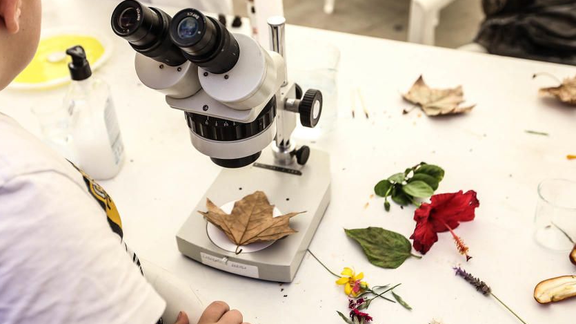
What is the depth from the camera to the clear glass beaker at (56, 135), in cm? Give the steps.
Edges: (47, 101), (72, 162)
Physical span across the view ≈ 13.1 cm
Span in pixels = √((72 - 47)² + (162 - 101)²) = 66 px
Focal length ≈ 540 px
Distance from the camera = focal length × physical span / span in pixels = 540 × 13.1 / 66 = 107.2 cm
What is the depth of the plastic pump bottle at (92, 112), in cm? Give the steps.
Edges: (74, 45), (104, 180)
Physical span across the view ≈ 24.7 cm
Span in pixels = √((104 - 74)² + (180 - 45)²) = 138 px
Distance from the camera = focal length × physical span / span in pixels = 540 × 24.7 / 138 = 96.7 cm
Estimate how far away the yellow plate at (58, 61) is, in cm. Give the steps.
Edges: (10, 87), (101, 40)
Physical span across the view ≈ 25.2 cm
Span in pixels = √((101 - 10)² + (87 - 40)²) = 102 px
Distance from the camera = focal length × physical span / span in pixels = 540 × 25.2 / 102 = 133.4 cm
